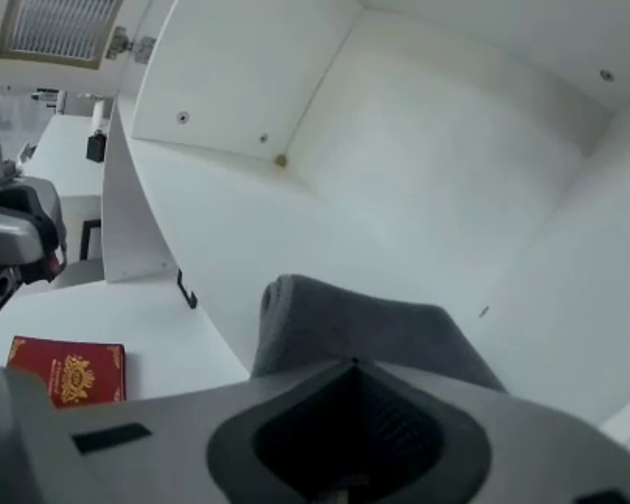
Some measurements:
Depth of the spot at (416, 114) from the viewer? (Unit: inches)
Approximately 10.2 inches.
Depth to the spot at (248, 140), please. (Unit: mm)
Estimated at 341 millimeters.
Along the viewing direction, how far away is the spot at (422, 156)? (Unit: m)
0.266 meters or so.
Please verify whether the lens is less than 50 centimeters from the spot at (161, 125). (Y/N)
Y
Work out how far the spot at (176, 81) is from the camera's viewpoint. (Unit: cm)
That's 21.9 centimeters.
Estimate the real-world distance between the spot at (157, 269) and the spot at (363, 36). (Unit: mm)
~823 millimeters
